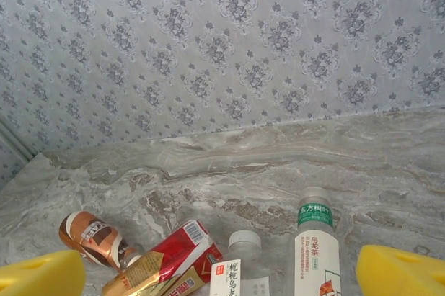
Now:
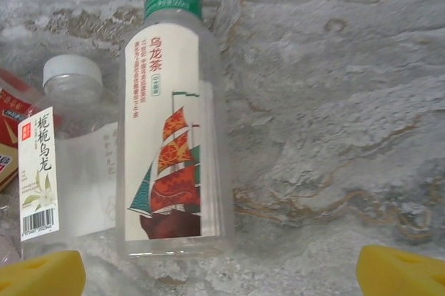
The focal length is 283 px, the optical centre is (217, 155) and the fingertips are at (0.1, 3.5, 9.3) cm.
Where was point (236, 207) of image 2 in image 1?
out of view
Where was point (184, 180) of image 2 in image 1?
out of view
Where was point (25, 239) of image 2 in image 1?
out of view
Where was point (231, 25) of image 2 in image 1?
[347, 233]
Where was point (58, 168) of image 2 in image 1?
out of view
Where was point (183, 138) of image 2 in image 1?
out of view
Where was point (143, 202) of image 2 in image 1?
out of view
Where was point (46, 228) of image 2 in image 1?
out of view
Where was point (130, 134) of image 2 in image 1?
[298, 288]
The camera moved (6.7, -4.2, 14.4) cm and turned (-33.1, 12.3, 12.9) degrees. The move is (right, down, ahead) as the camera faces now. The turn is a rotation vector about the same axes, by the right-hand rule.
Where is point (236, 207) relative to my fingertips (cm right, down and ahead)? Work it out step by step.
In image 1: out of view, so can't triangulate
Depth ≈ 19.0 cm
Right of the camera = (x − centre x) × depth / focal length = (236 − 217) × 19.0 / 283 = 1.3 cm
Down from the camera = (y − centre y) × depth / focal length = (207 − 155) × 19.0 / 283 = 3.5 cm
From the fingertips = (right, down, depth) − fingertips = (1.3, 3.5, 19.0) − (0.1, 3.5, 9.3) = (1.2, 0.0, 9.7) cm
If I closed now, would that point be between the fingertips? no
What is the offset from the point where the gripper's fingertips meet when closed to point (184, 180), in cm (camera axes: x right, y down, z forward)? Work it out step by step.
In image 1: out of view, so can't triangulate
Depth ≈ 13.5 cm
Right of the camera = (x − centre x) × depth / focal length = (184 − 217) × 13.5 / 283 = -1.6 cm
Down from the camera = (y − centre y) × depth / focal length = (180 − 155) × 13.5 / 283 = 1.2 cm
From the fingertips = (right, down, depth) − fingertips = (-1.6, 1.2, 13.5) − (0.1, 3.5, 9.3) = (-1.7, -2.3, 4.2) cm
If I closed now, would that point be between the fingertips? no
